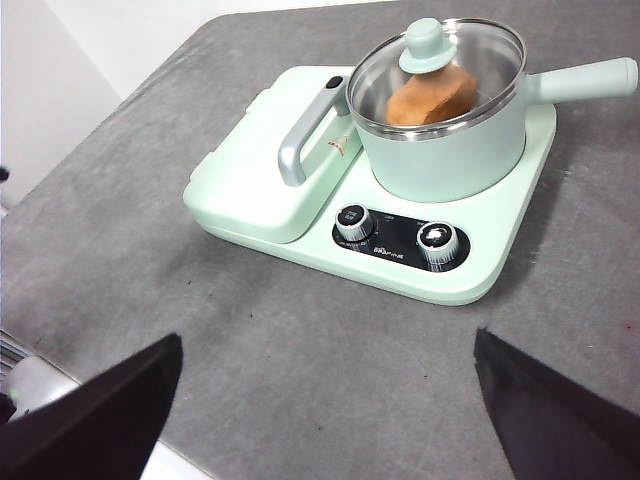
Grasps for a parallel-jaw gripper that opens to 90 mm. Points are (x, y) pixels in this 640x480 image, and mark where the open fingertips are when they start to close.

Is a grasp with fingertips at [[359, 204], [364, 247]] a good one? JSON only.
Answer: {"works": false, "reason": "blocked"}

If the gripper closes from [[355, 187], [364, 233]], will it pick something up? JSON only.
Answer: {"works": false, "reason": "finger_hits_object"}

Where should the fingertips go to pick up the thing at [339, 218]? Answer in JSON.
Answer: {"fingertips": [[334, 232], [379, 221]]}

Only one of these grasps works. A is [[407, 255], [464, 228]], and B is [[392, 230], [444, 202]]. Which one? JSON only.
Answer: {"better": "A", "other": "misses"}

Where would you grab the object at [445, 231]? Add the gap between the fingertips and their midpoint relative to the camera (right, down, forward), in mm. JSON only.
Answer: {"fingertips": [[408, 253], [470, 239]], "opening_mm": 53, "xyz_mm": [96, 7, 389]}

